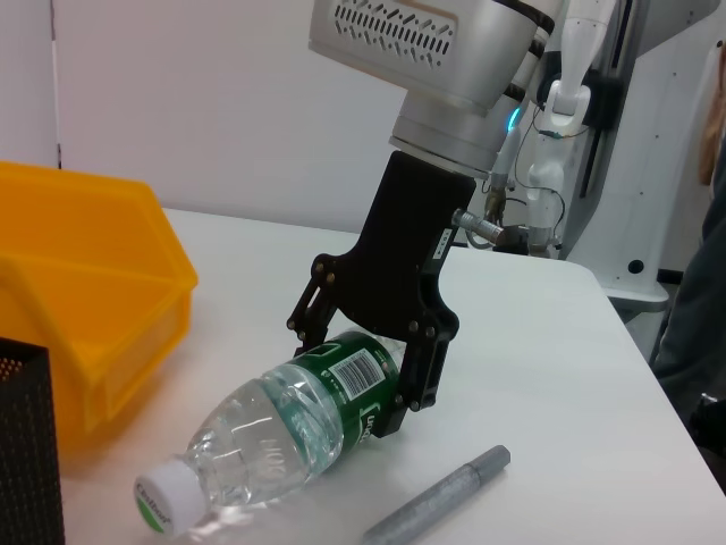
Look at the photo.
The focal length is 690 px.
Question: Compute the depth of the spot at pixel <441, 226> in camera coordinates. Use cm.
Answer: 33.3 cm.

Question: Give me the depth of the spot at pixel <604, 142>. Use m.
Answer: 1.945 m.

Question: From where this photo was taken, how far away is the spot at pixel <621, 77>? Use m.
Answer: 1.889 m.

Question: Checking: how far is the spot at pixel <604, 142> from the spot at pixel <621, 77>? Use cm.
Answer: 17.5 cm.

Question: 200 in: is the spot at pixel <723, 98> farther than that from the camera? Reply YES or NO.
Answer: NO.

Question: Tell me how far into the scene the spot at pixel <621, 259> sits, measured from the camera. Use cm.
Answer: 205.5 cm.

